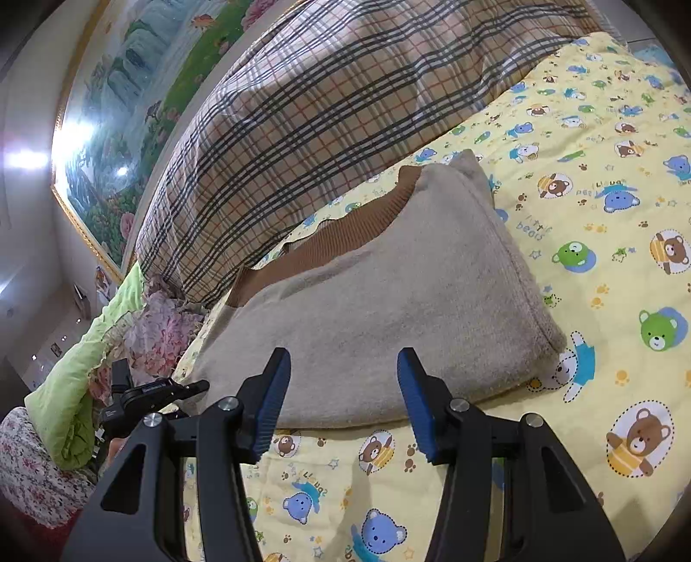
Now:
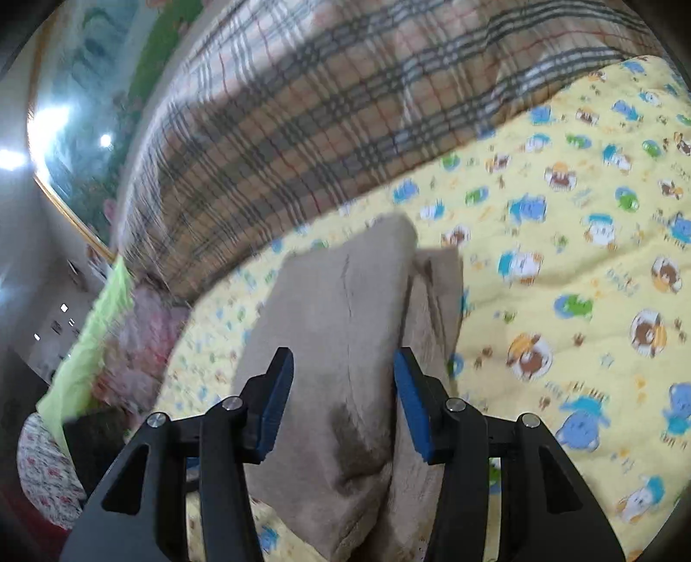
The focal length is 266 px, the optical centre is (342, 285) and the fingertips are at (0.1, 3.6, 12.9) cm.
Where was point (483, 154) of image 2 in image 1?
[482, 119]
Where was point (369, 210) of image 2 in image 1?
[396, 172]
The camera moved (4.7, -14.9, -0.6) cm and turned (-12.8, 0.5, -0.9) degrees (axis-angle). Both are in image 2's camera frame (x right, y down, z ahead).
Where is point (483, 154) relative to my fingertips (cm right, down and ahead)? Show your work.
Match in image 1: (482, 119)
Lens distortion: too large to triangulate
Estimated depth ≈ 23.1 cm
Right of the camera ≈ 15.2 cm
Down from the camera ≈ -14.0 cm
Offset = (right, down, depth) - fingertips = (15.2, -14.0, 23.1) - (0.1, 3.6, 12.9) = (15.1, -17.6, 10.2) cm
If I closed now, would that point be between the fingertips? no
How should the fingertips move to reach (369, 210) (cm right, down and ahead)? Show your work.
Match in image 1: (396, 172)
Lens distortion: too large to triangulate
Estimated depth ≈ 32.9 cm
Right of the camera ≈ 3.5 cm
Down from the camera ≈ -9.6 cm
Offset = (right, down, depth) - fingertips = (3.5, -9.6, 32.9) - (0.1, 3.6, 12.9) = (3.4, -13.2, 20.0) cm
If I closed now, would that point be between the fingertips? no
